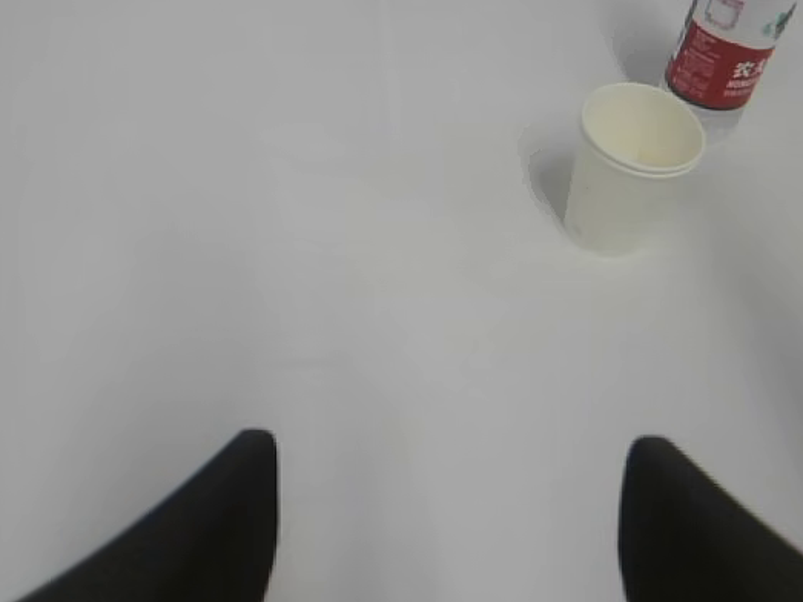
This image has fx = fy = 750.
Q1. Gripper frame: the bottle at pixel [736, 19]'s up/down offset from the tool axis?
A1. 0.048 m up

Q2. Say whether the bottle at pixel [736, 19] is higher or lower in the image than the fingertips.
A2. Higher

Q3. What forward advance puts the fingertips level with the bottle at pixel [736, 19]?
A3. About 0.399 m

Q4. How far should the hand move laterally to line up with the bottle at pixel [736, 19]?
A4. 0.177 m to the right

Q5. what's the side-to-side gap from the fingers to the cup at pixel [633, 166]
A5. 0.097 m to the right

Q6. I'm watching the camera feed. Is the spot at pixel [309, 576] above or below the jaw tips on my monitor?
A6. Below

